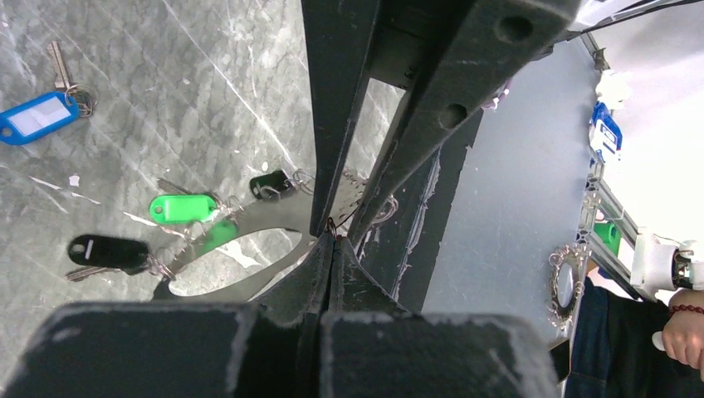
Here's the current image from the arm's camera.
1. Width across the green-tagged key seen at (174,209), please.
about 2.3 centimetres
2. From where this photo was taken, how far away is the blue-tagged key seen at (42,115)?
about 23.5 centimetres
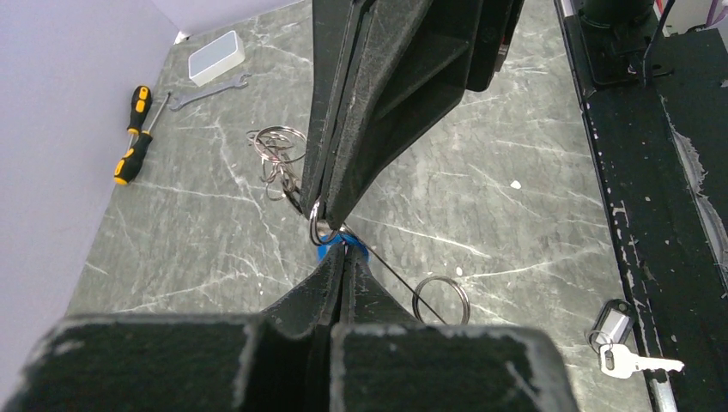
3. From where this photo was taken, how far away is the white box seen at (221,55)?
about 65.0 centimetres
